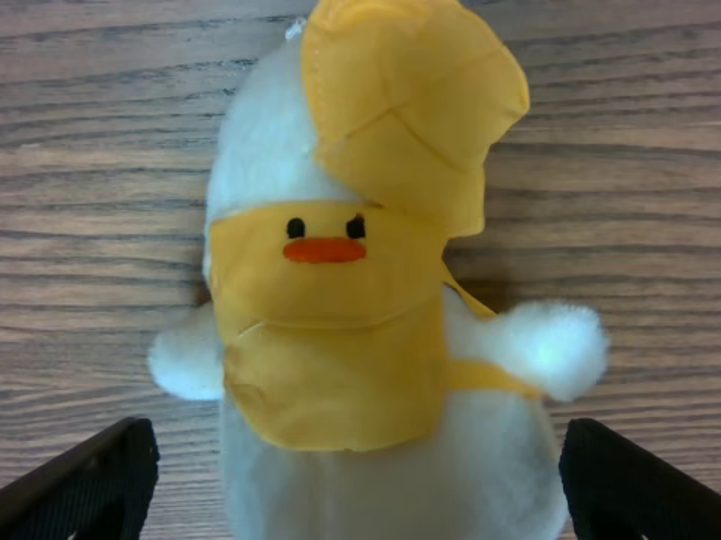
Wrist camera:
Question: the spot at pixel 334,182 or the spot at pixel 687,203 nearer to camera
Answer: spot at pixel 334,182

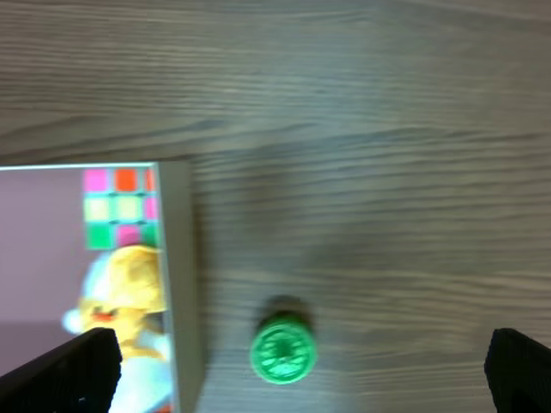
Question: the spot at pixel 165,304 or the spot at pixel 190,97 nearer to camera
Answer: spot at pixel 165,304

